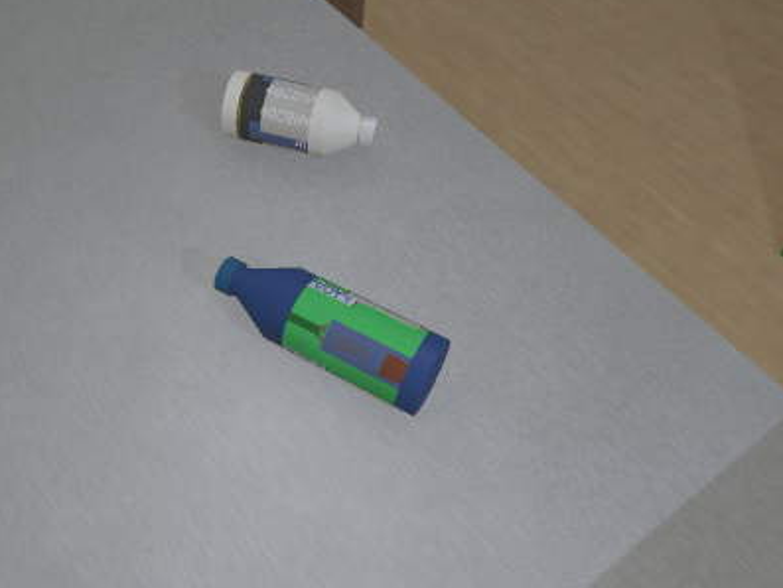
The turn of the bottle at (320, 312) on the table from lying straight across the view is 27°.
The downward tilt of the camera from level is 53°.
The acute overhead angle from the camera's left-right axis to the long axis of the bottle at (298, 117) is 13°.
